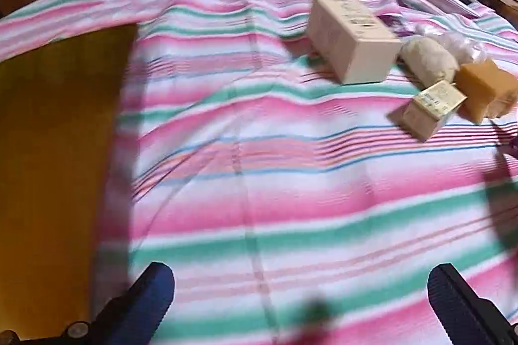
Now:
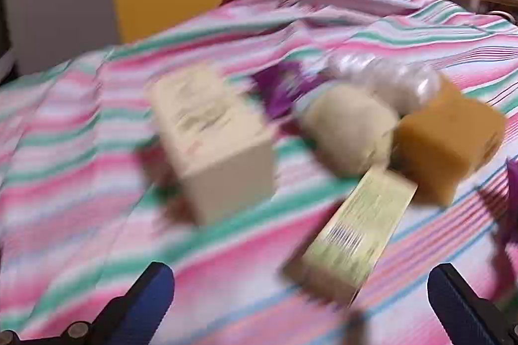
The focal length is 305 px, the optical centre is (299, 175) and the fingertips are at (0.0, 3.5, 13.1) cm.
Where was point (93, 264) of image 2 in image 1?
[265, 81]
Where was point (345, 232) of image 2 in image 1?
[431, 96]
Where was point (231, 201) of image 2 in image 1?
[363, 74]
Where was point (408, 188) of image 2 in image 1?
[462, 95]
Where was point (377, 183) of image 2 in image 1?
[446, 86]
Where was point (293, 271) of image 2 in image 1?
[395, 118]
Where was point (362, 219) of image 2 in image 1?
[439, 95]
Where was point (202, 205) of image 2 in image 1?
[351, 67]
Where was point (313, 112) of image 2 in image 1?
[410, 46]
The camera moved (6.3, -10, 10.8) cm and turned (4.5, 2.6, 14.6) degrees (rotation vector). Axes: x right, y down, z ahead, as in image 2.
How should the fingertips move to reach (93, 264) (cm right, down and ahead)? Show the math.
Match in image 1: (265, 81)
Lens distortion: too large to triangulate
Depth ≈ 14.1 cm
Right of the camera ≈ -11.9 cm
Down from the camera ≈ 5.1 cm
Offset = (right, down, depth) - fingertips = (-11.9, 5.1, 14.1) - (0.0, 3.5, 13.1) = (-11.9, 1.6, 1.0) cm
Is that point where the fingertips would close? no
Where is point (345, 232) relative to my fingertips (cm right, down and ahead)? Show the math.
Match in image 1: (431, 96)
Lens distortion: too large to triangulate
Depth ≈ 14.0 cm
Right of the camera = (x - centre x) * depth / focal length = (345 - 299) * 14.0 / 305 = 2.1 cm
Down from the camera = (y - centre y) * depth / focal length = (232 - 175) * 14.0 / 305 = 2.6 cm
Offset = (right, down, depth) - fingertips = (2.1, 2.6, 14.0) - (0.0, 3.5, 13.1) = (2.1, -0.9, 0.9) cm
Is that point where the fingertips would close? maybe
